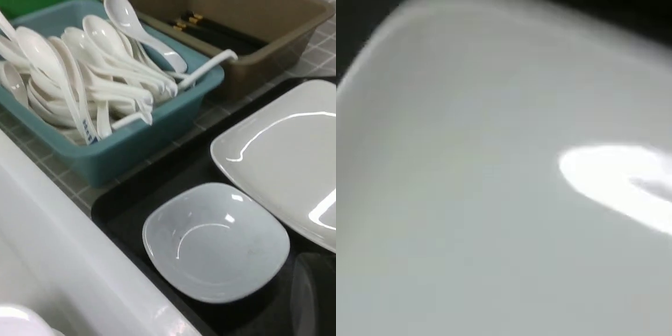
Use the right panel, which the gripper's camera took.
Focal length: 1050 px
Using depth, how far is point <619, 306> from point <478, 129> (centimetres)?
7.2 cm or so.

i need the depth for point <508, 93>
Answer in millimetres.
Close to 339 mm.

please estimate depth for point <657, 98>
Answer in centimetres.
Somewhere near 34.1 cm.

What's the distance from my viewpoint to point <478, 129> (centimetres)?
That's 34.0 cm.

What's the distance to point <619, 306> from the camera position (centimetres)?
Its depth is about 33.8 cm.

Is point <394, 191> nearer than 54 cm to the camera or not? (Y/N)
Y

